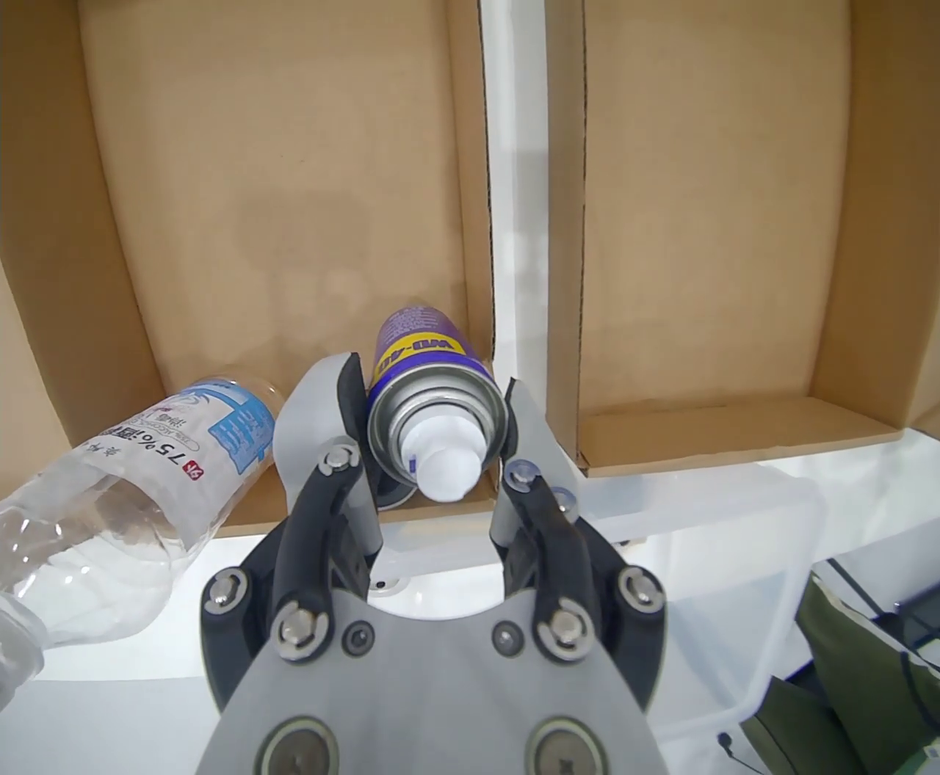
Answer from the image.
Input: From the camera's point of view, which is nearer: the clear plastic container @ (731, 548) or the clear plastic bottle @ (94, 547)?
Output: the clear plastic bottle
